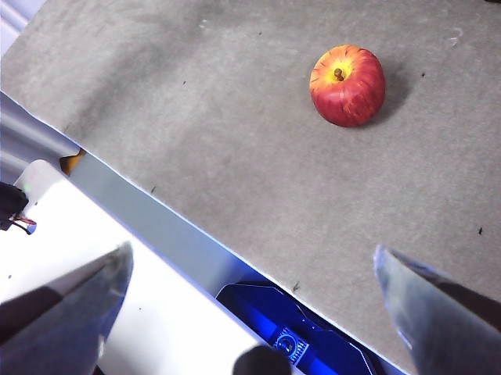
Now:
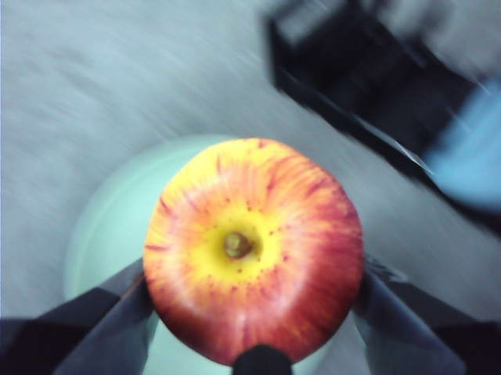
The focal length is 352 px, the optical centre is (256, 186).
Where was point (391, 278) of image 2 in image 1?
on the gripper
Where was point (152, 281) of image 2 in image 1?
moved
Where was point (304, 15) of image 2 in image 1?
out of view
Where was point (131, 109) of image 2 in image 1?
[175, 19]
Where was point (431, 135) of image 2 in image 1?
out of view
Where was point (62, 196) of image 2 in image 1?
[151, 81]
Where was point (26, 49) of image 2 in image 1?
[97, 14]
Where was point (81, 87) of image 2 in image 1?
[140, 21]
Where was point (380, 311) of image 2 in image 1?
on the gripper
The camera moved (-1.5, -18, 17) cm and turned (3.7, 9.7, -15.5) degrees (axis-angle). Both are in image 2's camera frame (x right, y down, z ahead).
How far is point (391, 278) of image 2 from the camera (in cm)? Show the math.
In image 1: it moves with the camera, so can't triangulate
Depth by eye ≈ 11.6 cm
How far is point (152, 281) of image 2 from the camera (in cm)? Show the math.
In image 1: it moved, so can't triangulate
Depth by eye ≈ 11.3 cm
